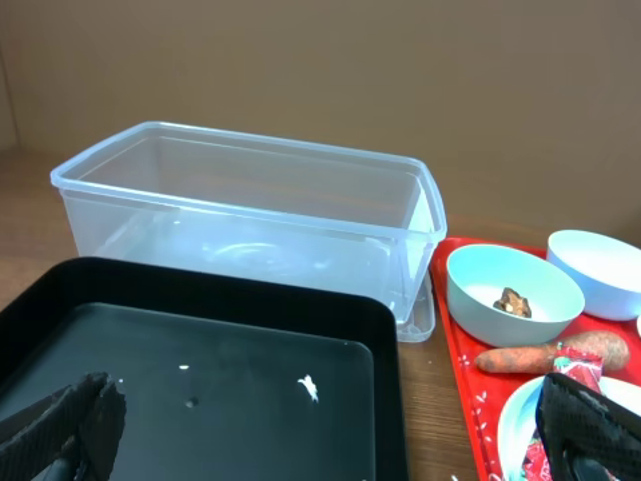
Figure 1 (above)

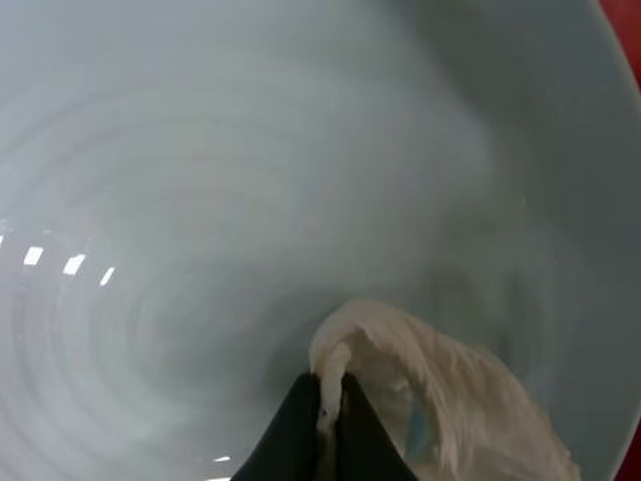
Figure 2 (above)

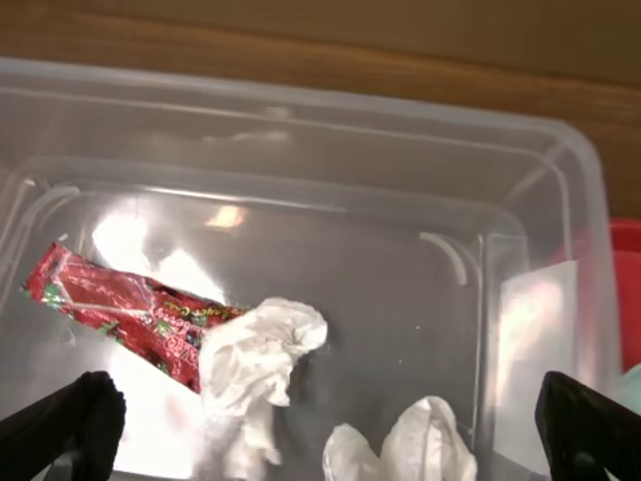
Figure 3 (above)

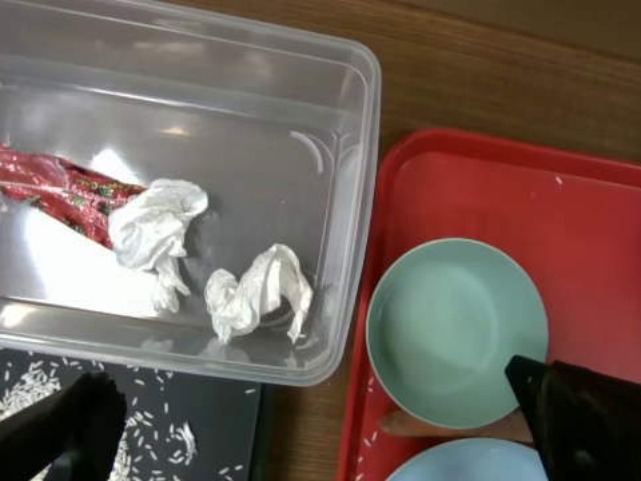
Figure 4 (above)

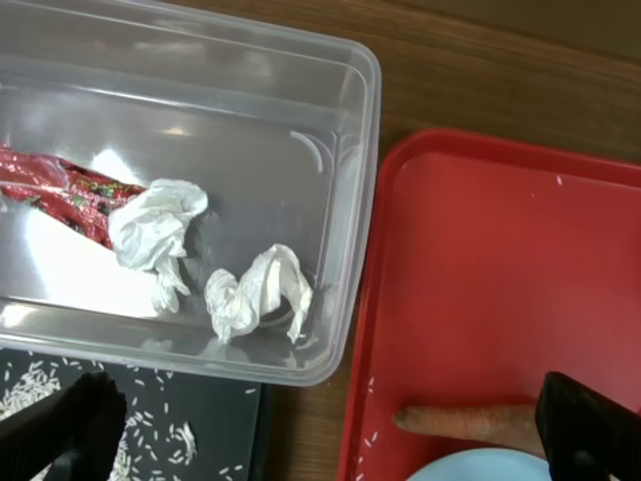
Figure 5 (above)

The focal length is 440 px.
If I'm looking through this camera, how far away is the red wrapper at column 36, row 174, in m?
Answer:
0.298
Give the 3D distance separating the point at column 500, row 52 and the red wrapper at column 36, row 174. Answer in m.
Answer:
0.366
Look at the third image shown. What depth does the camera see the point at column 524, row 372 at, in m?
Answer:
0.184
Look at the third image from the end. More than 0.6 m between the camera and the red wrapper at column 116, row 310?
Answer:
No
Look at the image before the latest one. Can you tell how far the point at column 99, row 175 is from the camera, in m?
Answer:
0.300
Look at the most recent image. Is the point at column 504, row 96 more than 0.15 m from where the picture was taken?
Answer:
Yes
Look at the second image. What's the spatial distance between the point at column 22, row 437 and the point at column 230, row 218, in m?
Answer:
0.064
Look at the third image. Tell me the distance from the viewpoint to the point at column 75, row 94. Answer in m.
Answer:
0.196
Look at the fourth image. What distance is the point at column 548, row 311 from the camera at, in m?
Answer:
0.326
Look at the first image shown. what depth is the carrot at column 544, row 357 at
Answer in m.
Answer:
0.335
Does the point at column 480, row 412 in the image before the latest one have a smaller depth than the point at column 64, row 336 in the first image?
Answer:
Yes
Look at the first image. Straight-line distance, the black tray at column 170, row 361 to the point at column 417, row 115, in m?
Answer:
0.421
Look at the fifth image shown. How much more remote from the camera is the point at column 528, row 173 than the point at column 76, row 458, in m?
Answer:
0.259
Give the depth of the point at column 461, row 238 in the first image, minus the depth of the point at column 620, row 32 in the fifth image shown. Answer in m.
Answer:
0.174
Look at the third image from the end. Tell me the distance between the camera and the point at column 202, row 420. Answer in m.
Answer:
0.236
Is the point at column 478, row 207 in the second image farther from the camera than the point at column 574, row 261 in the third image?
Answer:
No
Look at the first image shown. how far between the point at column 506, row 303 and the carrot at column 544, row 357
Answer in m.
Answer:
0.066
